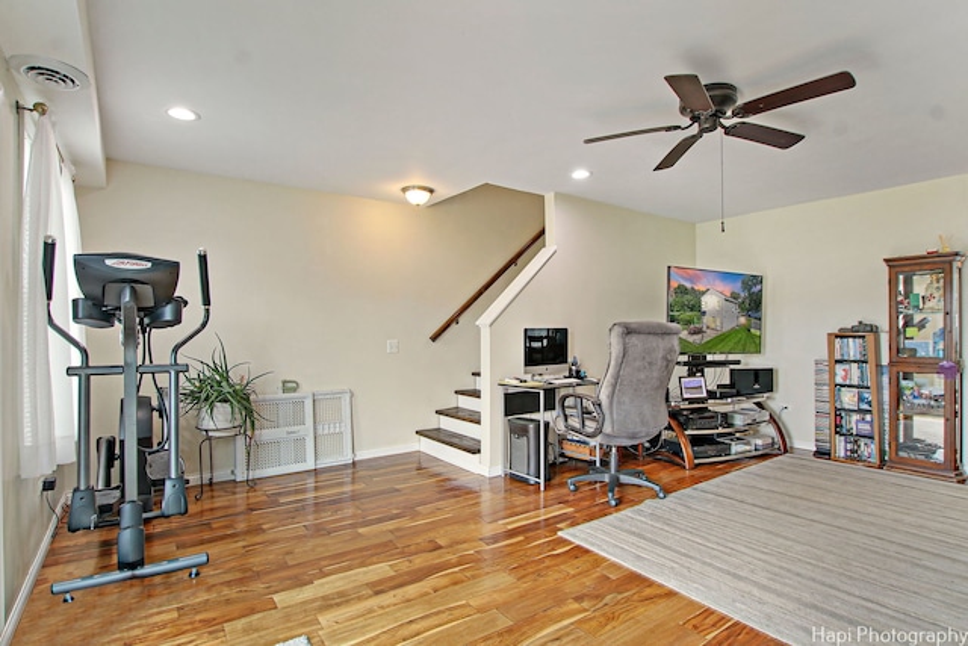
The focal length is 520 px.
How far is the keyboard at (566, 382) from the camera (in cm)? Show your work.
Opposite edges: (543, 382), (583, 381)
True size ≈ 31.3 cm
Apparent size = √((583 − 543)² + (382 − 381)²) = 40 px
Distance from the camera = focal length × true size ÷ apparent size = 520 × 31.3 ÷ 40 = 406.9 cm
